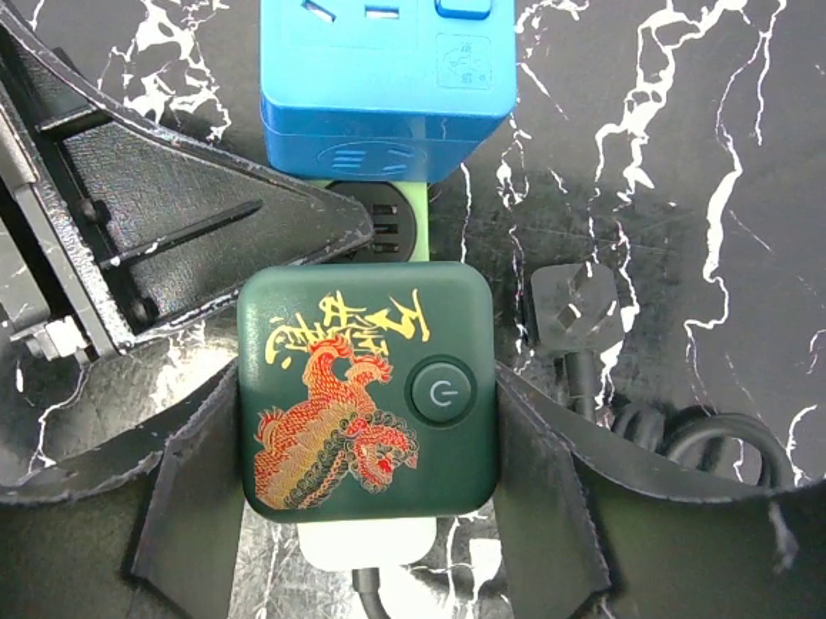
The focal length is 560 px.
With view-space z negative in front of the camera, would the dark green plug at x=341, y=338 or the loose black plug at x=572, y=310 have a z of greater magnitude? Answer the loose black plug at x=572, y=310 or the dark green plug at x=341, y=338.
the loose black plug

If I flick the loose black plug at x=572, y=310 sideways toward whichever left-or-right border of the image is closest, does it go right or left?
right

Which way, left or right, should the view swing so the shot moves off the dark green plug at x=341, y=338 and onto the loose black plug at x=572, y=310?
right

